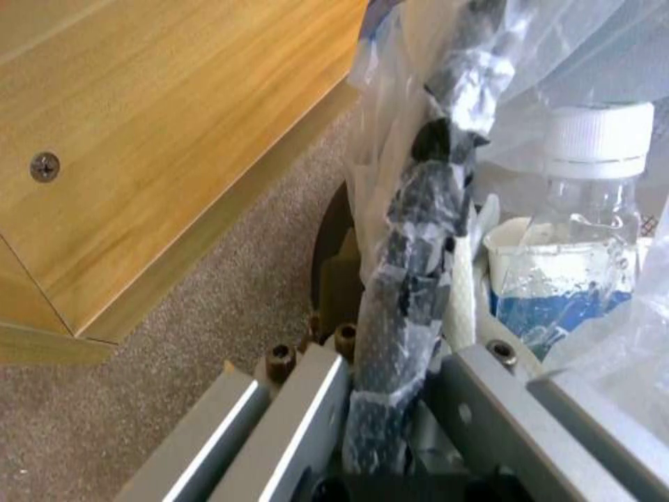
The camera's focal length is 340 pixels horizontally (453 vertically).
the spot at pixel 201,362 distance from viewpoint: 296 mm
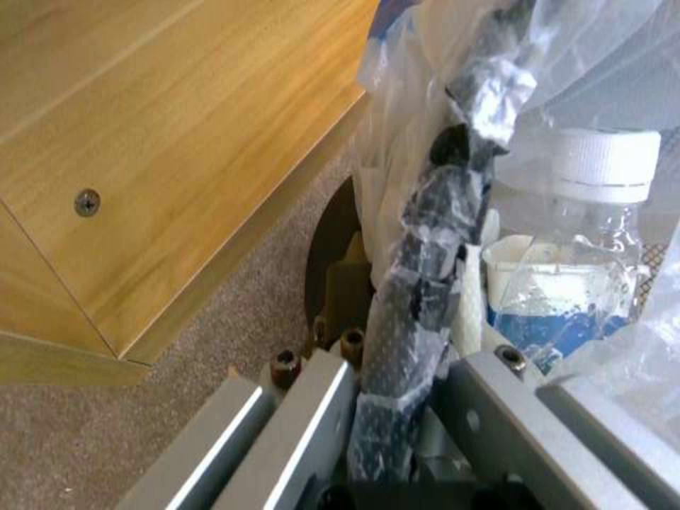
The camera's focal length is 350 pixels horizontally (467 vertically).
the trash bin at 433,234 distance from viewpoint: 71 mm
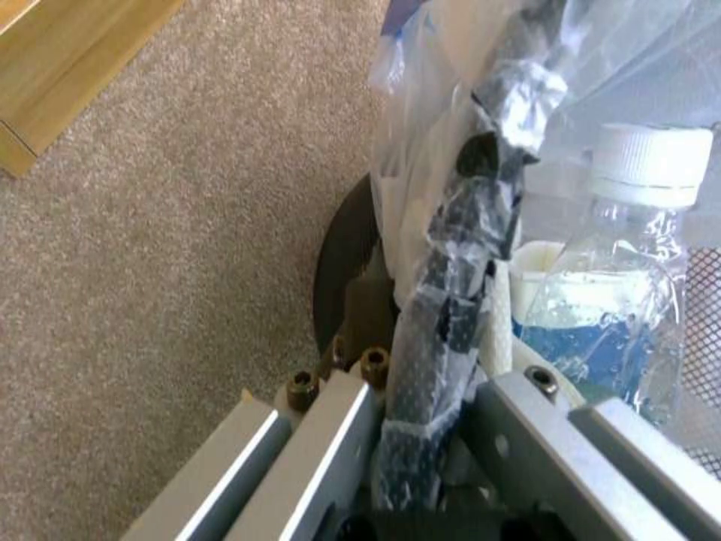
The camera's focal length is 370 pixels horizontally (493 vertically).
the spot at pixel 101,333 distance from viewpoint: 271 mm
